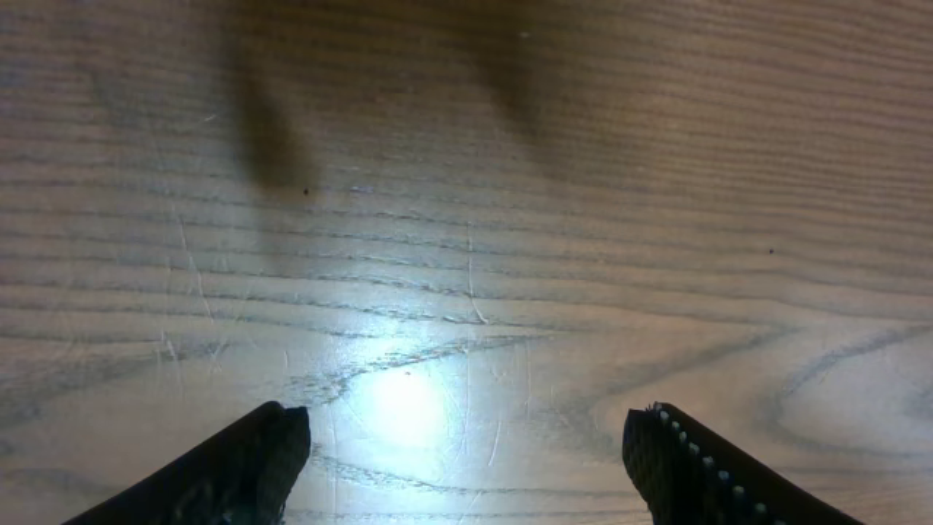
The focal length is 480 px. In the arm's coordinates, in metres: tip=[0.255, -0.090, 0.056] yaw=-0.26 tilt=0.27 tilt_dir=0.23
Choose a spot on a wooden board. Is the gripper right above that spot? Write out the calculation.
Wooden board: at (471, 223)
Spot straight below the gripper: (418, 300)
Gap right in the picture ~ 0.018 m
Gap up in the picture ~ 0.025 m
Picture right, in the arm's axes = (cos(yaw), sin(yaw)) = (cos(-0.26), sin(-0.26)) = (0.966, -0.257)
Picture up, in the arm's axes = (-sin(yaw), cos(yaw)) = (0.257, 0.966)
Move = gap right * picture right + gap up * picture up = 0.018 * (0.966, -0.257) + 0.025 * (0.257, 0.966) = (0.024, 0.020) m
Goal = tip + move = (0.255, -0.090) + (0.024, 0.020) = (0.279, -0.070) m
Distance to move = sqrt(0.024**2 + 0.020**2) = 0.031 m
Lined up (within 0.02 m)? 0.031 >= 0.02, so no
